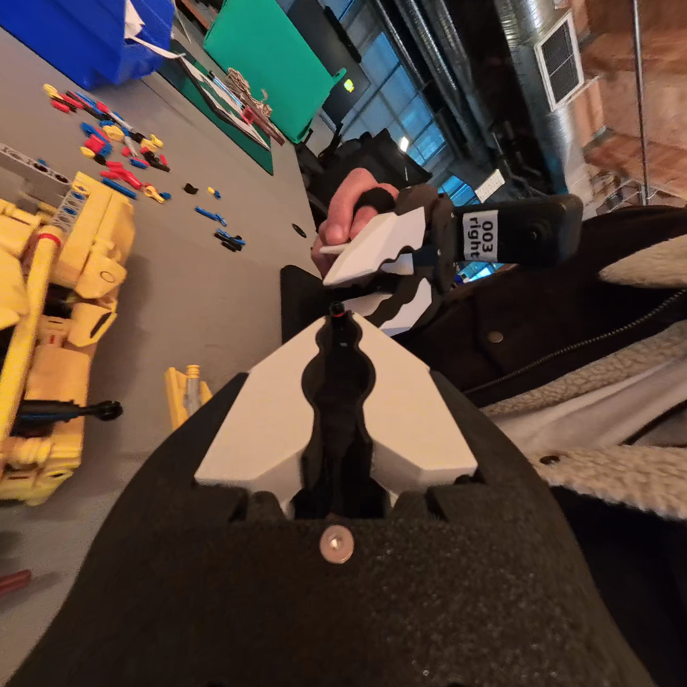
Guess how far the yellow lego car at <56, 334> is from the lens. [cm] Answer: It's roughly 10.9 centimeters from the lens.
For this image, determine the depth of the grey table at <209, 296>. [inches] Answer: Roughly 9.8 inches.
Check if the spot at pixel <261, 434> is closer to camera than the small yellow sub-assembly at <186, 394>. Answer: yes
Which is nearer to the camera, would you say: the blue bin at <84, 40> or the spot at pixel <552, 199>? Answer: It looks like the spot at pixel <552, 199> is nearer.
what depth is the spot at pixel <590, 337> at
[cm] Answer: It's roughly 25.5 centimeters from the lens.
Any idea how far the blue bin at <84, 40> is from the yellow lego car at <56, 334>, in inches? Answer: Close to 13.8 inches.
